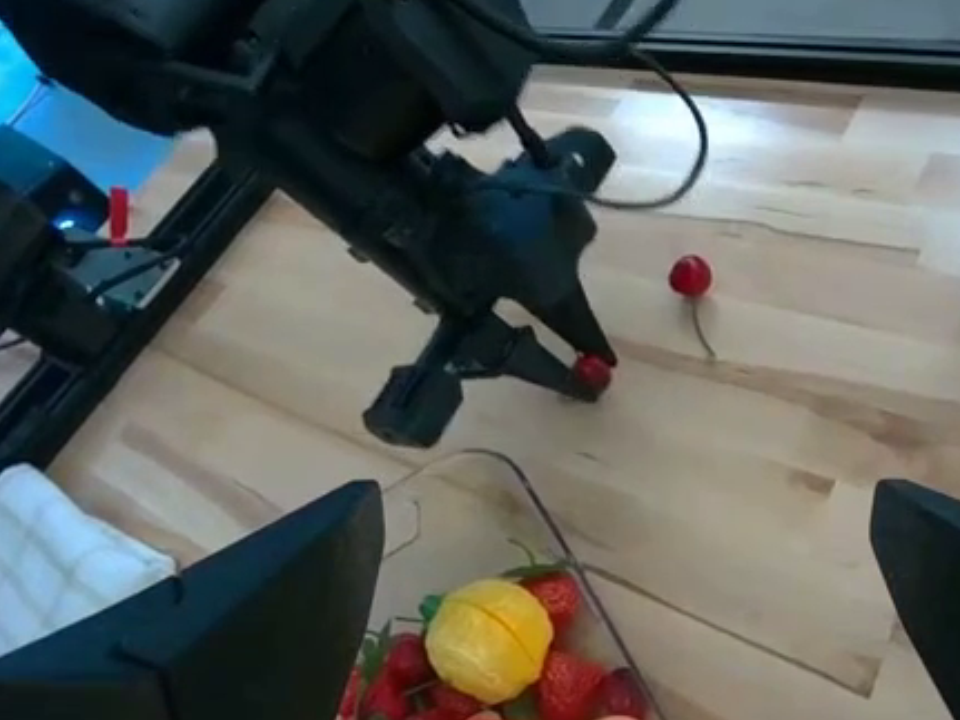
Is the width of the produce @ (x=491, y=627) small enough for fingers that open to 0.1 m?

yes

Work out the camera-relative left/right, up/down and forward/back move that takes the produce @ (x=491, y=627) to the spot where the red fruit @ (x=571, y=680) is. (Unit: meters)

0.033 m to the right, 0.028 m down, 0.016 m forward

